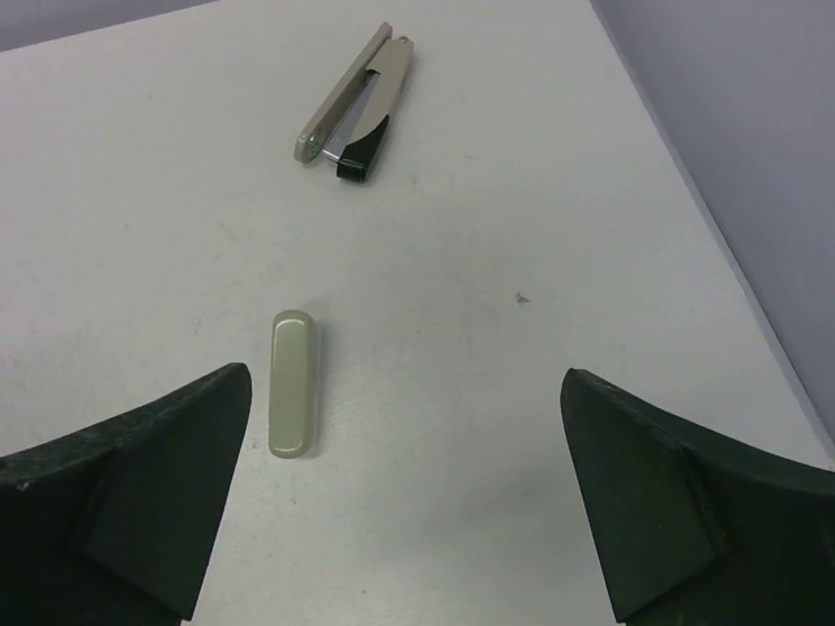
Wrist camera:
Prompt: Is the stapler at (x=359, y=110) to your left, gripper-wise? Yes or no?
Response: Yes.

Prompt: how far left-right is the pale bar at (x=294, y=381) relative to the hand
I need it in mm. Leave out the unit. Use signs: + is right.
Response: -82

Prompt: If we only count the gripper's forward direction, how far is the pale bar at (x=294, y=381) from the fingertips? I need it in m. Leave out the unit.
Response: 0.113

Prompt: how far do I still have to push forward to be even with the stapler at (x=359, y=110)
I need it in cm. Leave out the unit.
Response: 33.6

